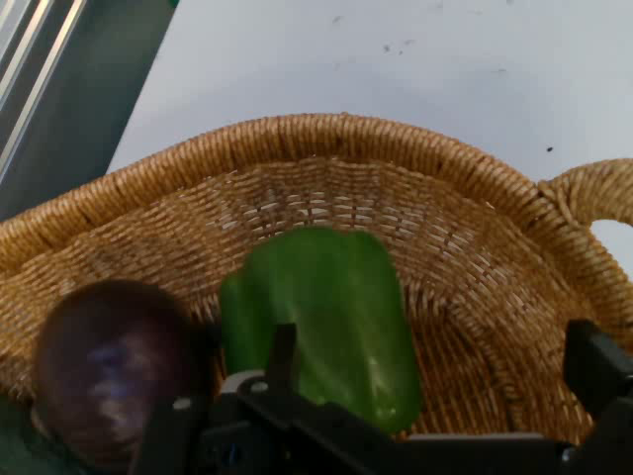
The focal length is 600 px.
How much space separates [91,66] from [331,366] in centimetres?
38.7

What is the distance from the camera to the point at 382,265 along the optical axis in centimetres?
24.0

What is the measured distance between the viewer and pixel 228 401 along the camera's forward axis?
0.424ft

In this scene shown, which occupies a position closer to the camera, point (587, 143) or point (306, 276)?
point (306, 276)

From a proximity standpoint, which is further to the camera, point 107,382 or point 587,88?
point 587,88

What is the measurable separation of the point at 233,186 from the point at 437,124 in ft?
0.419

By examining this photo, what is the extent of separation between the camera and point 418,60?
0.347 m

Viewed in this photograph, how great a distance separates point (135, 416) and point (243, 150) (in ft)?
0.373

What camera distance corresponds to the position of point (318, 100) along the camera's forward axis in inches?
13.82

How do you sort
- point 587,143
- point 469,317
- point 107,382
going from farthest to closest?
point 587,143
point 469,317
point 107,382

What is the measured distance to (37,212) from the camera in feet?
0.829

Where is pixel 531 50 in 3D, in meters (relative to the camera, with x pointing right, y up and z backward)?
(0.119, 0.103, -0.335)

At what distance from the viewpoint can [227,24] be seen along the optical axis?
38.1 cm

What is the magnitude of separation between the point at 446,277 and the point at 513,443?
0.168 m

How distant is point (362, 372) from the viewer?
21.7 centimetres

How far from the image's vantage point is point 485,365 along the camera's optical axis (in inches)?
10.57

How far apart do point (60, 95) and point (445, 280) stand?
1.155 ft

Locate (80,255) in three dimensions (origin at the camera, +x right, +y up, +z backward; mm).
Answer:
(-108, -9, -275)

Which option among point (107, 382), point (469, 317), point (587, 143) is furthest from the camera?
point (587, 143)

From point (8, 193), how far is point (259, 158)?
0.269 m

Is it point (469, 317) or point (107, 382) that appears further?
point (469, 317)

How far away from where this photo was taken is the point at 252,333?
0.788 feet

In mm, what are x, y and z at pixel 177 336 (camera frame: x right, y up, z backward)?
(-54, -39, -231)
